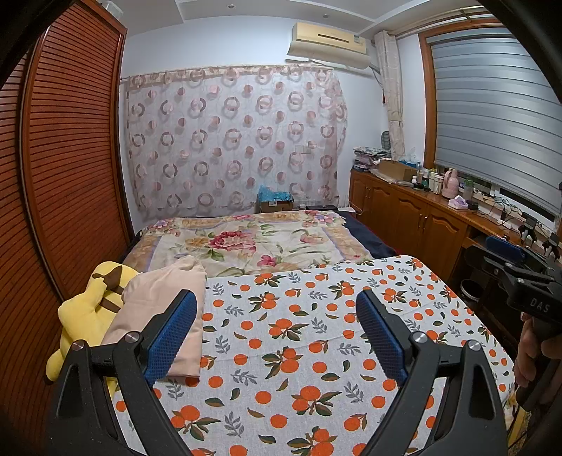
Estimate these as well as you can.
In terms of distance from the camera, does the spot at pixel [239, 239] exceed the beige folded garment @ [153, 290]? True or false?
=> True.
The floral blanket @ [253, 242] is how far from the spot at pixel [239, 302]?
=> ~79.5 centimetres.
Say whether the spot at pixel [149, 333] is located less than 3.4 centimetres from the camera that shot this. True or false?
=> False.
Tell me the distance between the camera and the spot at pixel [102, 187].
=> ~83.8 centimetres.
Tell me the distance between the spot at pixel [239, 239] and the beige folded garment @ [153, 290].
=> ~90.0 centimetres.
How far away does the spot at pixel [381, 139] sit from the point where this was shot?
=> ~213.5 centimetres.
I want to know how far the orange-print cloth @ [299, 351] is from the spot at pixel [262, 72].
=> ~223.7 centimetres.
